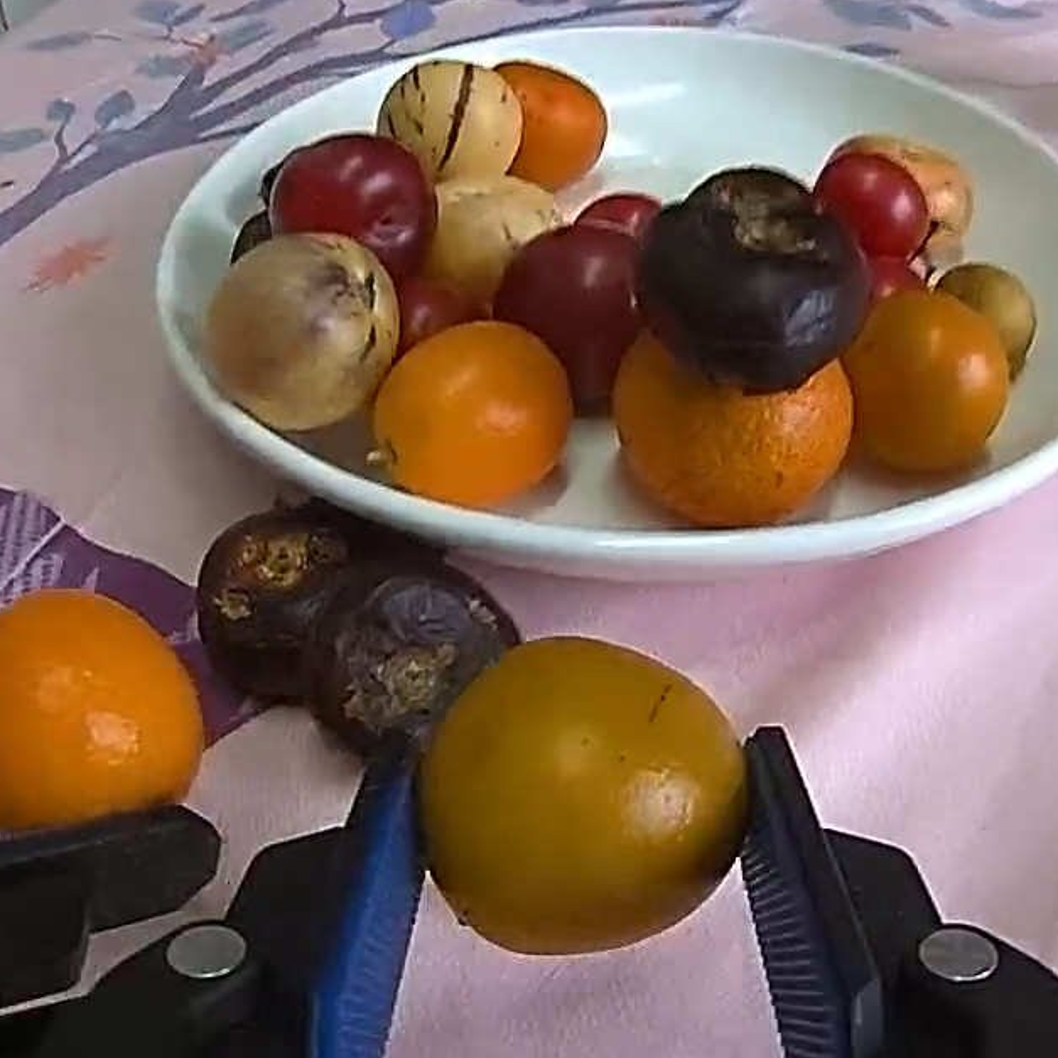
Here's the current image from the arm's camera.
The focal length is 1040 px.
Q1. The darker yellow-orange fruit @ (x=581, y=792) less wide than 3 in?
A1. yes

